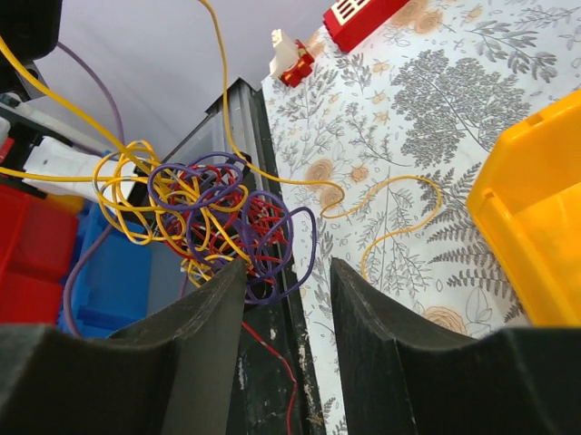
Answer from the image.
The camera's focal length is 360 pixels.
To reach the yellow bin located at 523,203, the hand has to go right.
The yellow bin located at 523,203 is at a depth of 0.241 m.
